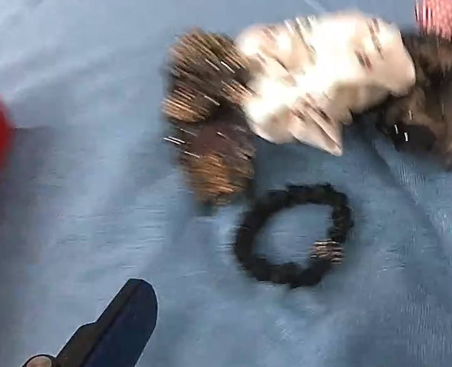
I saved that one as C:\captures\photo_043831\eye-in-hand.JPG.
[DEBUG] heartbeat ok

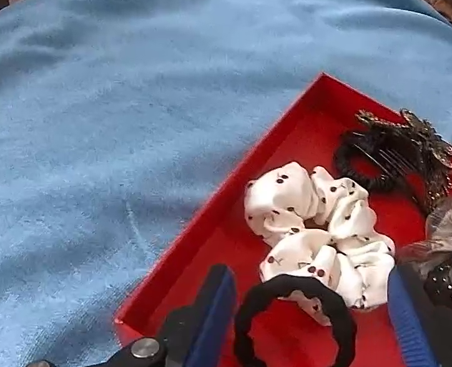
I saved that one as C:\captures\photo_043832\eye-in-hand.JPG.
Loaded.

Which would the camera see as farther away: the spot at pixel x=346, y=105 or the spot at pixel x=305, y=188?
The spot at pixel x=346, y=105
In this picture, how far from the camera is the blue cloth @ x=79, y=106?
26 cm
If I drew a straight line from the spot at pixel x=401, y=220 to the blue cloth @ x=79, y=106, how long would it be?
24 cm
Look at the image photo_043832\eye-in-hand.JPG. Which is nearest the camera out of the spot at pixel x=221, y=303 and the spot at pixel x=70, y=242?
The spot at pixel x=221, y=303
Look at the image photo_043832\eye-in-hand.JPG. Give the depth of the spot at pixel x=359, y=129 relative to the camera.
28 cm
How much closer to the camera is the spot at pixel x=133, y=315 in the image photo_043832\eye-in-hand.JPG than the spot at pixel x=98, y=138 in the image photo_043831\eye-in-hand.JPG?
8 cm
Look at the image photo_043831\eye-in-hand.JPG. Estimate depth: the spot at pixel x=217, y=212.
19 cm
